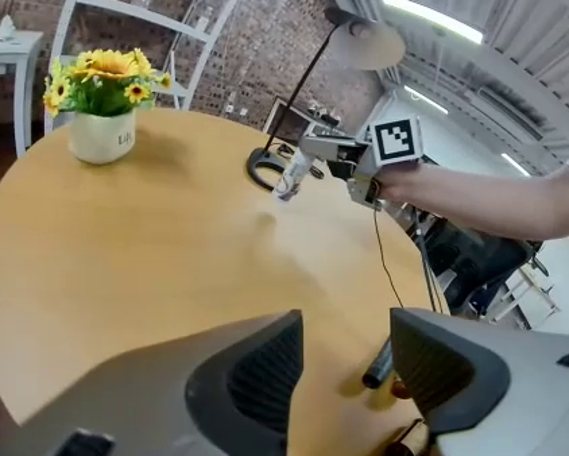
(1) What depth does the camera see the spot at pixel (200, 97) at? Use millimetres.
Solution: 2054mm
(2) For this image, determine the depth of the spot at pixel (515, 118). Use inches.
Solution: 65.8in
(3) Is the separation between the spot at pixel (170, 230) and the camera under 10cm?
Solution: no
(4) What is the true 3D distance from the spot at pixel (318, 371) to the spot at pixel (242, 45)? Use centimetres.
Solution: 277.2cm
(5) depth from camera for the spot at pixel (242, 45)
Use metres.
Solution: 1.832m
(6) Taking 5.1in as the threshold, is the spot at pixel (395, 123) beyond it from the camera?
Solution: yes
